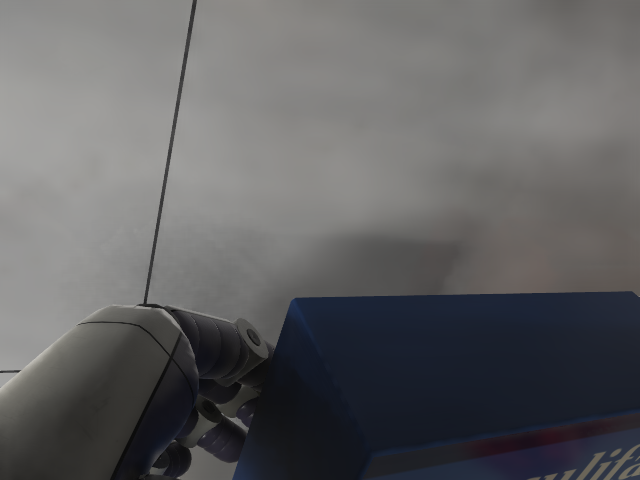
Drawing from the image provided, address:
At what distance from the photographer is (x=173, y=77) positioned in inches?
7.10

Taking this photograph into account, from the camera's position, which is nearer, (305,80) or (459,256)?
(305,80)

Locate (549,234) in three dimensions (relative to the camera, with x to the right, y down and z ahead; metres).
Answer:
(0.110, -0.003, 0.276)

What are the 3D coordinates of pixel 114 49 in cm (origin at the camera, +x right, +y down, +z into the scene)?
(-6.1, -5.7, 17.1)

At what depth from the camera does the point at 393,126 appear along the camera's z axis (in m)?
0.215

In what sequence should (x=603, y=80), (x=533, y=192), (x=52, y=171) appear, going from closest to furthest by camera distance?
(x=52, y=171), (x=603, y=80), (x=533, y=192)

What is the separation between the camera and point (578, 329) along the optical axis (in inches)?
7.06

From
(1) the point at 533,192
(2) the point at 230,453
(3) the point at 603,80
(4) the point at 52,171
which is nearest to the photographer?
(4) the point at 52,171

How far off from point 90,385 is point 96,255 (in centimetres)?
11.8

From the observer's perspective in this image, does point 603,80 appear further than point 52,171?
Yes

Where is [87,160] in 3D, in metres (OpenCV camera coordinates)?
(-0.076, -0.026, 0.187)

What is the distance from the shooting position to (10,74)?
0.166 meters

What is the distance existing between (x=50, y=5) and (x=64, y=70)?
0.72 inches

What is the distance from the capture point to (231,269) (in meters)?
0.231

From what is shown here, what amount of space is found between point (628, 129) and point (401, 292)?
0.403 feet

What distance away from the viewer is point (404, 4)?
189 millimetres

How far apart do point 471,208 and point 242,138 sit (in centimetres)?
10.9

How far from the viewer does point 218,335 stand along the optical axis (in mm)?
159

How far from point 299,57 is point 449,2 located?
0.054 m

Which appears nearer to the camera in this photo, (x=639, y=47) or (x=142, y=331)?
(x=142, y=331)

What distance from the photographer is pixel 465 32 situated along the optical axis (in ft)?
0.662

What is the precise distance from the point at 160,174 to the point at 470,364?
119mm

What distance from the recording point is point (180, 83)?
0.184m
